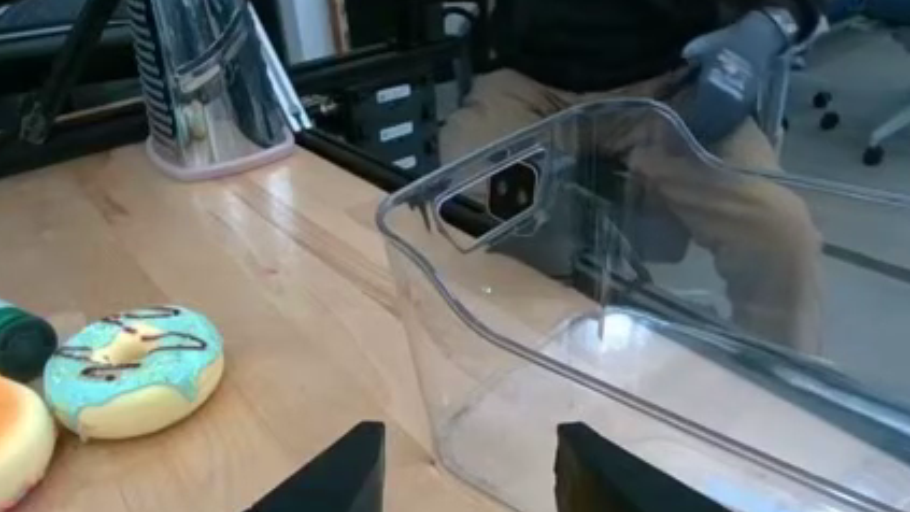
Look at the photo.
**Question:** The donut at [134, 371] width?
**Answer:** 3.1 in

